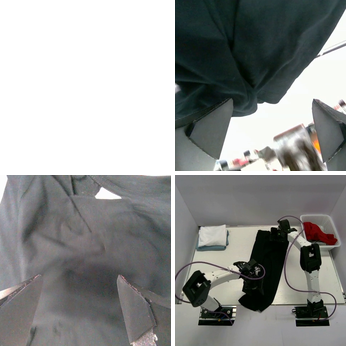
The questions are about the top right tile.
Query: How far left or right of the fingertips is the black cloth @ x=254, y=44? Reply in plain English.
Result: Seen from the wrist camera, the black cloth @ x=254, y=44 is offset from the fingertips by 0.8 inches to the left.
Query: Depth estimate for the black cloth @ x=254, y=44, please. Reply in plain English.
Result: The black cloth @ x=254, y=44 lies at roughly 6.2 inches from the camera.
